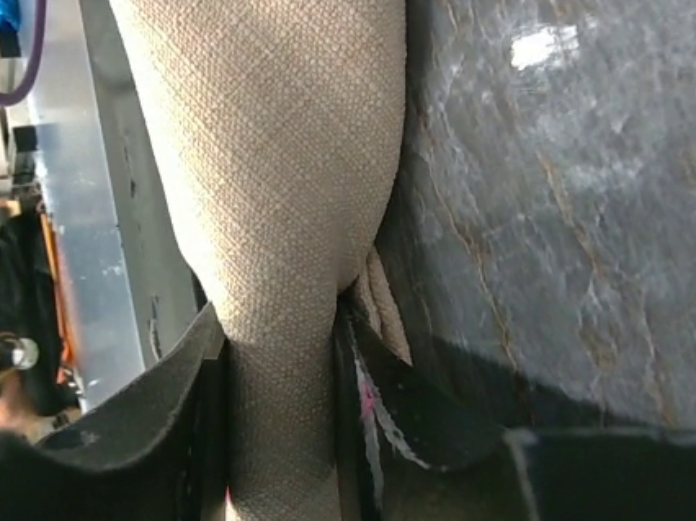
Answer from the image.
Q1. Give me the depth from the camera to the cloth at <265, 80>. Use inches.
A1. Looks like 4.2in.

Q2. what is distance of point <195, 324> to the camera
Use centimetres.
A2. That's 12.6cm.

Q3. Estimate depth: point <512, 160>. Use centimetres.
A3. Point <512, 160> sits about 10.1cm away.

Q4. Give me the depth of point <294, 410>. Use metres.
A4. Around 0.120m.

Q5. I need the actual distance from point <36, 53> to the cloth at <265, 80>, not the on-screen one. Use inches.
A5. approx 12.6in

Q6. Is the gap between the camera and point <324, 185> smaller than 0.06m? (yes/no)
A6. no

